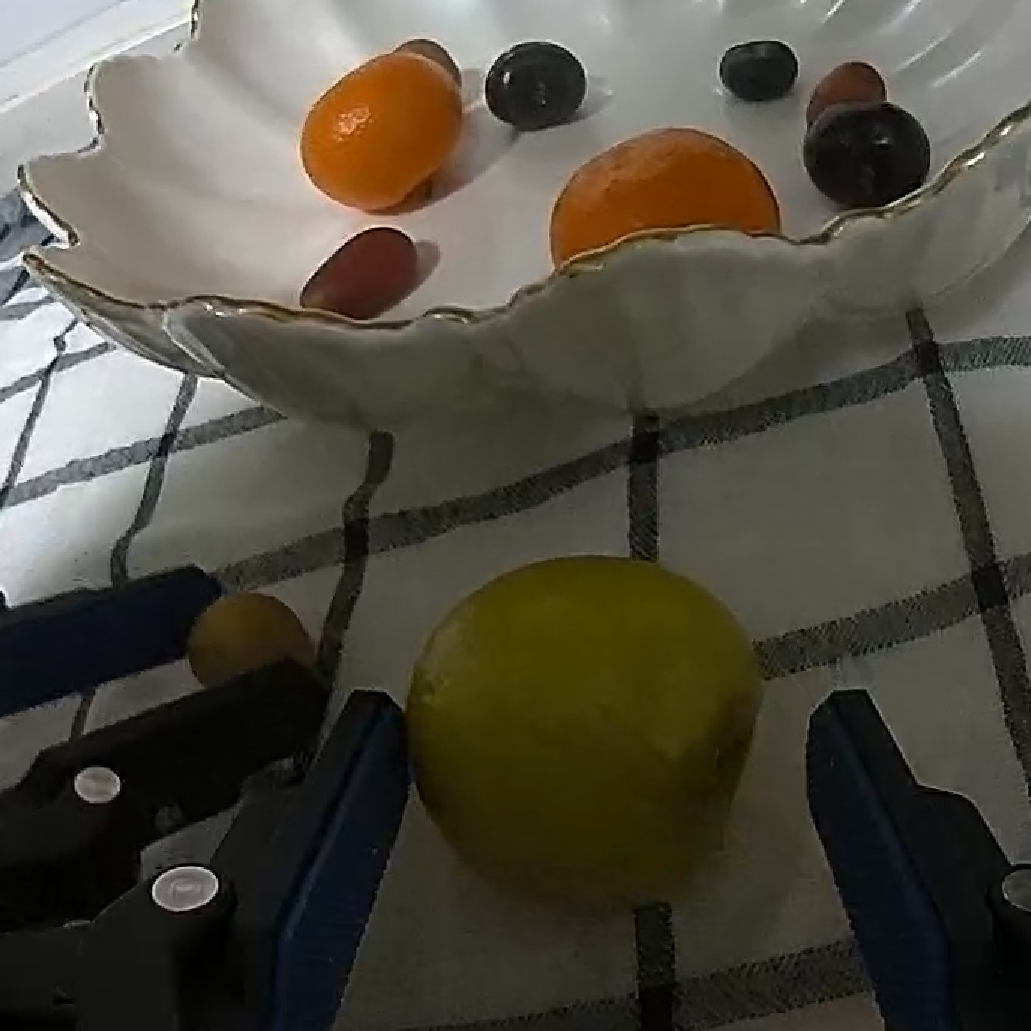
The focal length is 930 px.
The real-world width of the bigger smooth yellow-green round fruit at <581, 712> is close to 4.3 cm.
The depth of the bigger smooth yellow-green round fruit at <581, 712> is 10.5 cm.
